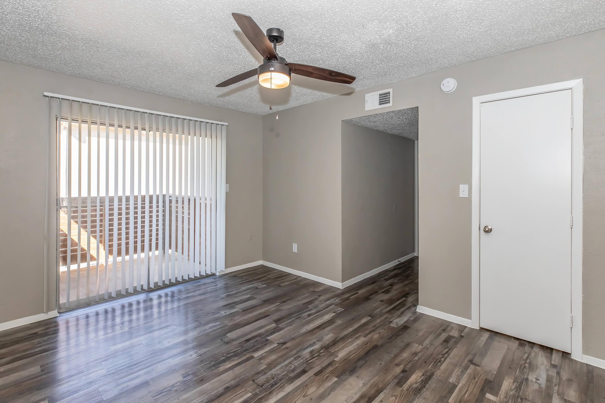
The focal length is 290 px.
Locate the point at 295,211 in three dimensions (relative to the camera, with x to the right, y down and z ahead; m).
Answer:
(-0.11, 0.15, 4.48)

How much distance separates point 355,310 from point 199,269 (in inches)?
91.2

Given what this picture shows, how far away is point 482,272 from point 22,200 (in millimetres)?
4561

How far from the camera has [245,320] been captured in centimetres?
296

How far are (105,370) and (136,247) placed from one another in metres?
1.71

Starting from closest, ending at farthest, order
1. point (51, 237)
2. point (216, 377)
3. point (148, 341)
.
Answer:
point (216, 377) → point (148, 341) → point (51, 237)

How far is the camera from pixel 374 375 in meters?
2.10

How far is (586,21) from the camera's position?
2.08 metres

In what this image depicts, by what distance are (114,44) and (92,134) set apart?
4.09 ft

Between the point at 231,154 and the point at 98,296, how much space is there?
2.54 m

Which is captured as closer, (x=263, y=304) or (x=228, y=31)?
(x=228, y=31)

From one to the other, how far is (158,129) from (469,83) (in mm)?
3615

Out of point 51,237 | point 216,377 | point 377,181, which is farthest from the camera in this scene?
point 377,181

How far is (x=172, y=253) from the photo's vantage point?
12.8ft

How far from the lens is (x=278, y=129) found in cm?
468

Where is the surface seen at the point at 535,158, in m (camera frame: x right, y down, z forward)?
(2.01, -0.37, 2.48)

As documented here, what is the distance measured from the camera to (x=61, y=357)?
7.58 ft

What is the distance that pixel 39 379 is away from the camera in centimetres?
204

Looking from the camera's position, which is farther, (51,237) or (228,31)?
(51,237)

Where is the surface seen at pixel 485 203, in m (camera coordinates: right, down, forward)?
(1.74, 0.02, 2.75)

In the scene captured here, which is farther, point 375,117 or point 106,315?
point 375,117

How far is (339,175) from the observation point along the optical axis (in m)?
3.87

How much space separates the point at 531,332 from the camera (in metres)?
2.53
